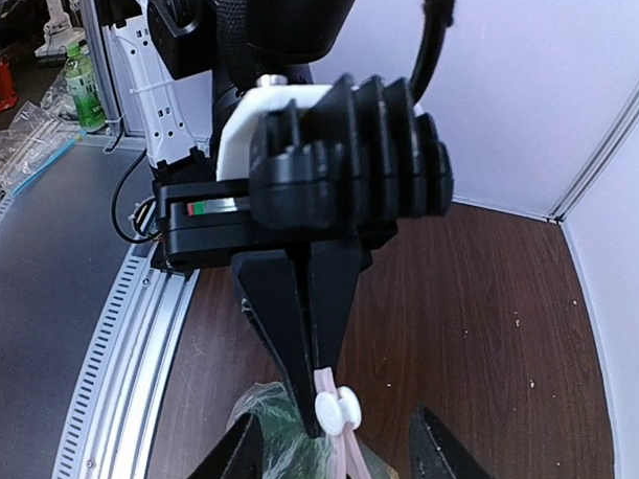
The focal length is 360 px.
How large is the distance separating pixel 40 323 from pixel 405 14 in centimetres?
72.1

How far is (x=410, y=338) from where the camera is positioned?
0.48 meters

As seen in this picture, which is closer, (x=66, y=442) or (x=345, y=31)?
(x=66, y=442)

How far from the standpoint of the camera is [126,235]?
52.8 centimetres

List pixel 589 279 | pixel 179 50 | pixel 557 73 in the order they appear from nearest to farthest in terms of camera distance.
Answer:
pixel 179 50 < pixel 557 73 < pixel 589 279

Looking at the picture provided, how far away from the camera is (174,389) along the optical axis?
402 mm

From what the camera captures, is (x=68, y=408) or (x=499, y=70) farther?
(x=499, y=70)

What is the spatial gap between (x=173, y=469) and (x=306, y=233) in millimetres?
396

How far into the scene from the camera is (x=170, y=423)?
1.232 feet

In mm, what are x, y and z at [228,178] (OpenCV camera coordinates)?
(-33, -22, 123)

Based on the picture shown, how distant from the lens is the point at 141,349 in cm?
42.5

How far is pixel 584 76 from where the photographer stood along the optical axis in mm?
459

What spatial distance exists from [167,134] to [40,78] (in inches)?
36.09

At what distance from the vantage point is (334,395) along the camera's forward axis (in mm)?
111

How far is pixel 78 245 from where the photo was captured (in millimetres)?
503

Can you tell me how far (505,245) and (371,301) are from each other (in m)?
0.30

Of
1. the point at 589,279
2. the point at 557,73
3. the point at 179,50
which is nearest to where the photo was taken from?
the point at 179,50

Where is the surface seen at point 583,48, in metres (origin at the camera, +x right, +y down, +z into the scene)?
(0.440, -0.321, 0.419)

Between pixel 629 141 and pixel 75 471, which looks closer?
pixel 75 471

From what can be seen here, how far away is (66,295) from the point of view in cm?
44.9

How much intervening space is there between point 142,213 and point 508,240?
673 mm

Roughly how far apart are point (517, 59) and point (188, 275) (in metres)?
0.62

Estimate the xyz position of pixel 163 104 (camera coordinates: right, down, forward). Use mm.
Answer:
(-190, -164, 383)
